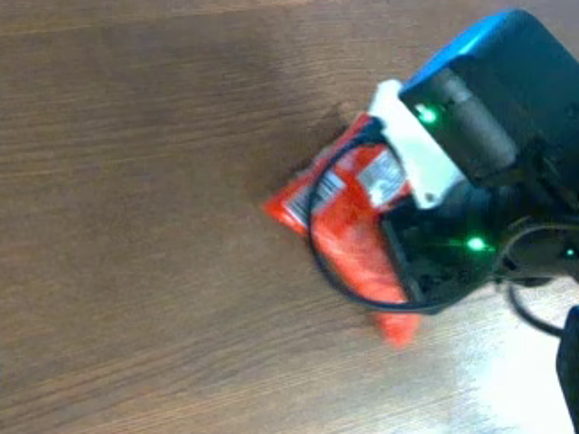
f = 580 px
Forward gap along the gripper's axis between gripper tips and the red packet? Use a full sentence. The remaining forward travel before the fingers are even with the red packet is 0.284 meters.
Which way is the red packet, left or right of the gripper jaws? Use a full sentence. To line up with the red packet, the gripper must shift right.
